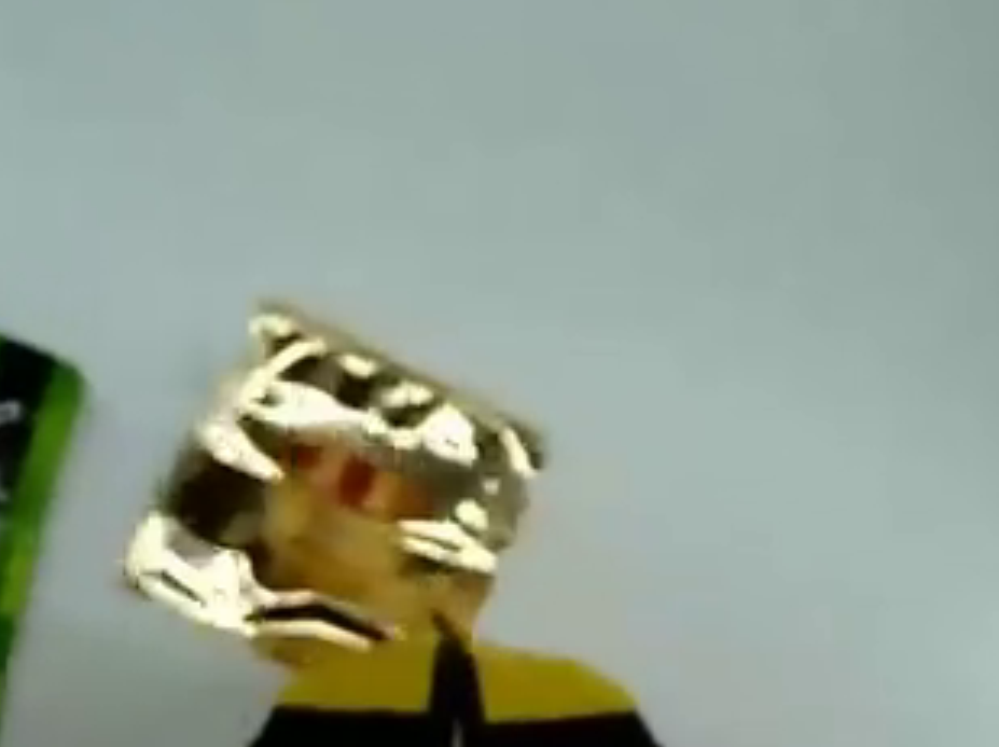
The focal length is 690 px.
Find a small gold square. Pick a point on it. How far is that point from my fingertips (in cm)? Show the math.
Where the fingertips would meet: at (520, 621), depth ≈ 12.8 cm
Small gold square: at (347, 496), depth ≈ 13.0 cm
Forward = object depth − fingertip depth = 13.0 − 12.8 = 0.2 cm
Right of the fingertips ≈ -3.4 cm
Down from the fingertips ≈ -2.5 cm
Distance = √(forward² + right² + down²) = √(0.2² + (-3.4)² + (-2.5)²) = 4.2 cm
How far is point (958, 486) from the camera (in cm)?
16.2
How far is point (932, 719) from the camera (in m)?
0.139
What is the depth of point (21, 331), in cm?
12.6
